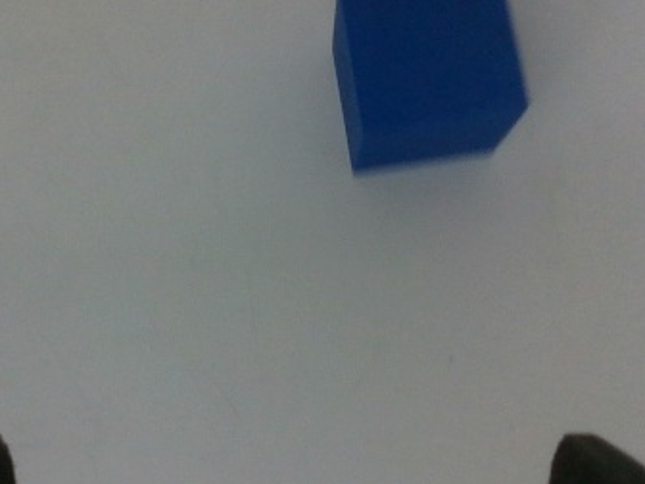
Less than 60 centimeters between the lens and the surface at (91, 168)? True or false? true
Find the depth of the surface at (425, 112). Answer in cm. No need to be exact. 26
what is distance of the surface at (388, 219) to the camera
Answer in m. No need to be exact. 0.31
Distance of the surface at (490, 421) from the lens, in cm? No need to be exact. 30
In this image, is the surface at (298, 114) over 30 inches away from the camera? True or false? false
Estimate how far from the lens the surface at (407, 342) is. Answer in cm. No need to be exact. 30
